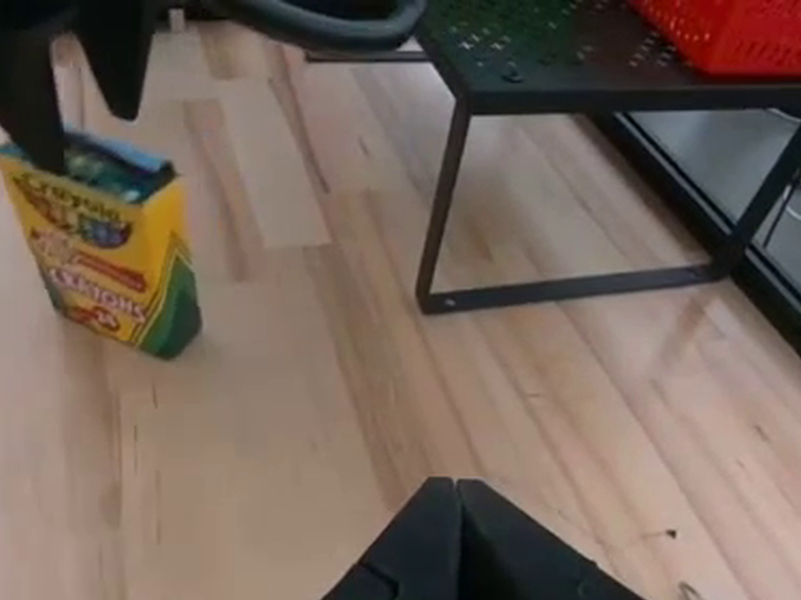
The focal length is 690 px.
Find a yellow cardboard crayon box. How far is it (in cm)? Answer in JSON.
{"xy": [99, 215], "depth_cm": 28.2}
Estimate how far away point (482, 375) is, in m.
0.369
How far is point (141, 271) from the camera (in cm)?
29.9
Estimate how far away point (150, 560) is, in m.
0.277
